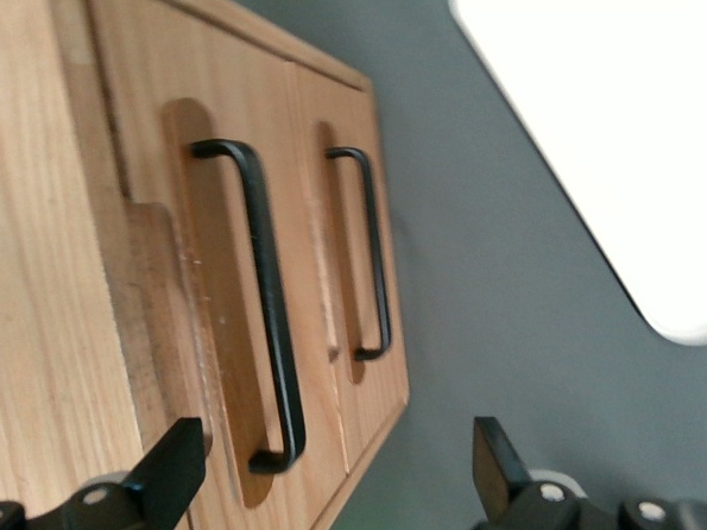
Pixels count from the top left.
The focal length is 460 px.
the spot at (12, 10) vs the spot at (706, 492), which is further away the spot at (706, 492)
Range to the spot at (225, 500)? 8.7 inches
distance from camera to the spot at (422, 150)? 18.0 inches
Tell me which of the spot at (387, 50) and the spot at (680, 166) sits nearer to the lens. the spot at (680, 166)
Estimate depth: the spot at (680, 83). 14.2 inches
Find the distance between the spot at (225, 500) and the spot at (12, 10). 8.7 inches
